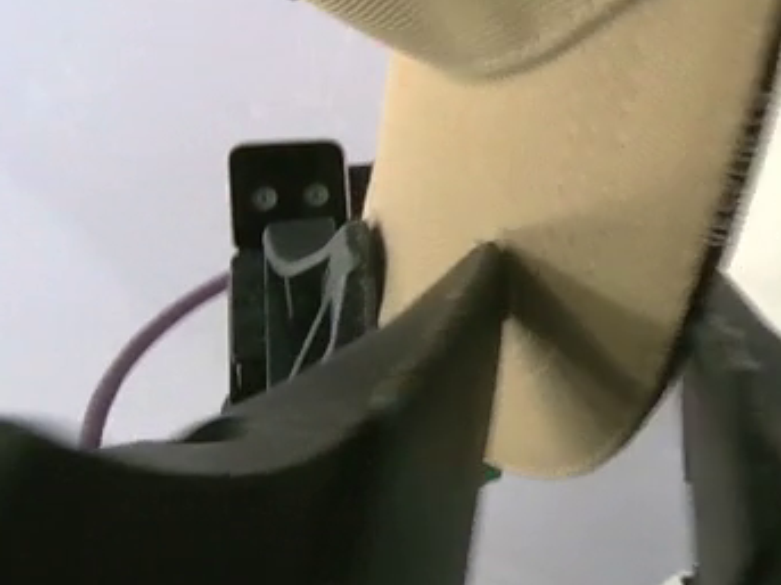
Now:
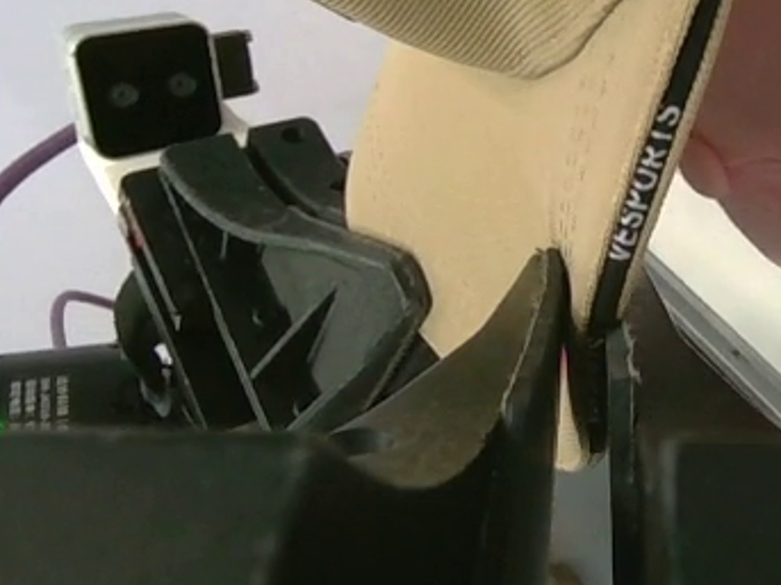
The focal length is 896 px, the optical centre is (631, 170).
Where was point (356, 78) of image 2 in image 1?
hidden
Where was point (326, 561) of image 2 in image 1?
on the gripper
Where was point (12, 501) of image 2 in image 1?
on the gripper
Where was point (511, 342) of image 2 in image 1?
on the gripper
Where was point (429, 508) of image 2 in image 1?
on the gripper
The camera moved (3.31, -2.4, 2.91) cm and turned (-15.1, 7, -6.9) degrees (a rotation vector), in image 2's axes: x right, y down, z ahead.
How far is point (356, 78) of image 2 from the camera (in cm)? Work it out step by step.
Same point in image 1: hidden, so can't triangulate
Depth ≈ 82.8 cm
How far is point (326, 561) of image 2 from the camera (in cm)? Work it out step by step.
Same point in image 1: it moves with the camera, so can't triangulate
Depth ≈ 4.5 cm
